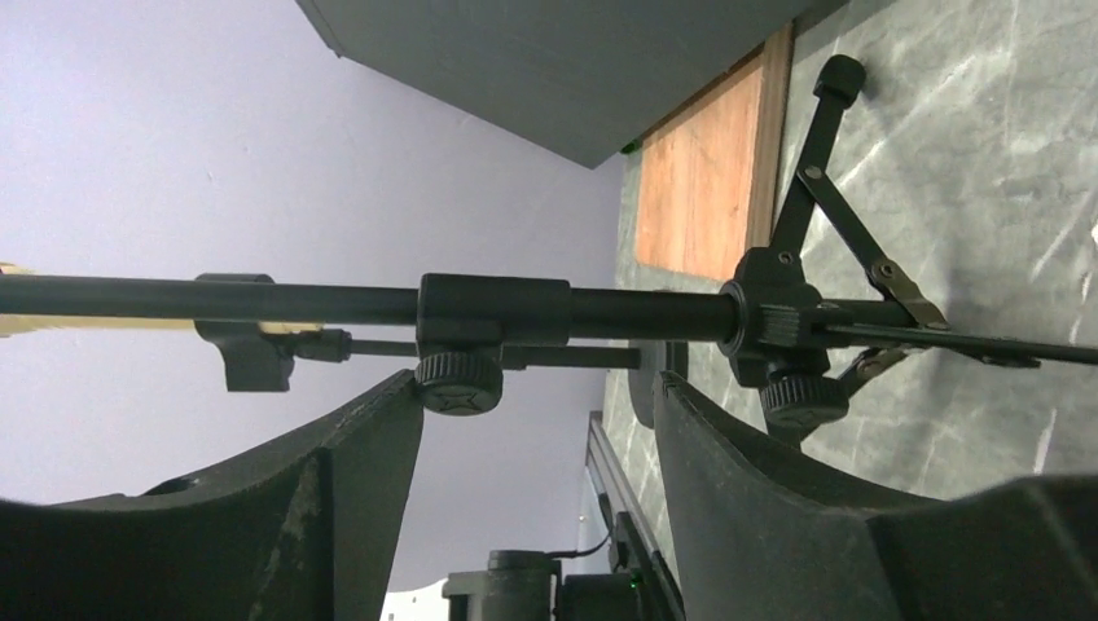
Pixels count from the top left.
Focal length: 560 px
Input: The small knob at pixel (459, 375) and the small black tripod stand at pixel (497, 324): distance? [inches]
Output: 0.7 inches
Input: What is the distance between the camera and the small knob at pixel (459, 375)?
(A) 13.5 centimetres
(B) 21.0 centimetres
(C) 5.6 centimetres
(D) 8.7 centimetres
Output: A
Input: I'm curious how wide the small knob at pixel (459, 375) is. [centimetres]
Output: 2.1 centimetres
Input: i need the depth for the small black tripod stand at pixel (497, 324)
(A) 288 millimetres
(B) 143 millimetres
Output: B
